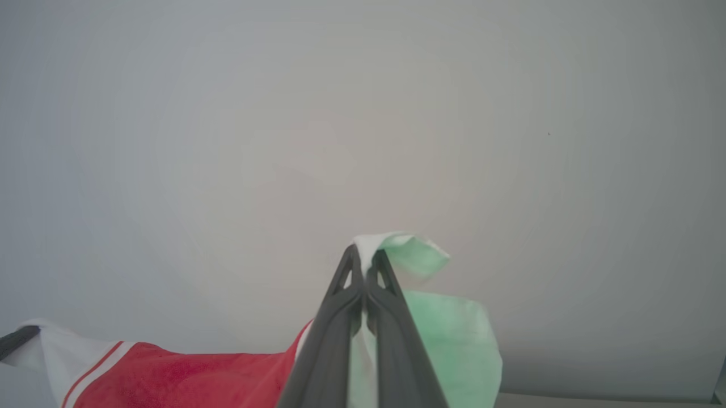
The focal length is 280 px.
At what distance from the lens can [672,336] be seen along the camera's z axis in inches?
16.38

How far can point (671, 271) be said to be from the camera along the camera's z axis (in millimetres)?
374
